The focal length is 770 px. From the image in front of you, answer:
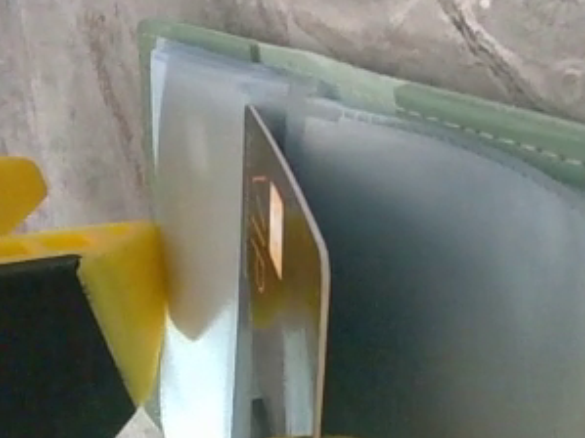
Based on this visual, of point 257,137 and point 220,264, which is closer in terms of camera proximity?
point 257,137

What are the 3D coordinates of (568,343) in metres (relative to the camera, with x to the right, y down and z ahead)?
(0.027, 0.012, 0.074)

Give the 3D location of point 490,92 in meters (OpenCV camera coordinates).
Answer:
(0.024, -0.015, 0.092)

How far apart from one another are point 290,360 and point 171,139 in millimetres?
69

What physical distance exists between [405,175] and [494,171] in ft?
0.051

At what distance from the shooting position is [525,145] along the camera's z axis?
0.268ft

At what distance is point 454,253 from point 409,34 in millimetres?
35

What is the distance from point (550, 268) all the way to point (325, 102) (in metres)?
0.046

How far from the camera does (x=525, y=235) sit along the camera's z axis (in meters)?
0.078

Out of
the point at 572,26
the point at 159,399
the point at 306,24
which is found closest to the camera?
the point at 572,26

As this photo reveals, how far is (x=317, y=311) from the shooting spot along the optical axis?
0.089 meters

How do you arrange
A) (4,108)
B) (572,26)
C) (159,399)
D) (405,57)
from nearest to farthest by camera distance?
1. (572,26)
2. (405,57)
3. (159,399)
4. (4,108)

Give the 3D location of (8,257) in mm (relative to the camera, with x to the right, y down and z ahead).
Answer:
(-54, 7, 147)

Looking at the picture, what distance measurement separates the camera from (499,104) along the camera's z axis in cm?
8.6

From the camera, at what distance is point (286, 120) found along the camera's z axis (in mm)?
119

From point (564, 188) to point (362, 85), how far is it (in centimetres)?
4.0

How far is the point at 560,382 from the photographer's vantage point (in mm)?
75

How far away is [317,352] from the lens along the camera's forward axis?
8.9 centimetres

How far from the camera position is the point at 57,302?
0.146m

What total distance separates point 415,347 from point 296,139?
0.124 feet

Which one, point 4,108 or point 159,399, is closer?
point 159,399

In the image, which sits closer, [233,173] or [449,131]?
[449,131]

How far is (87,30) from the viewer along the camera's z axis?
0.271m
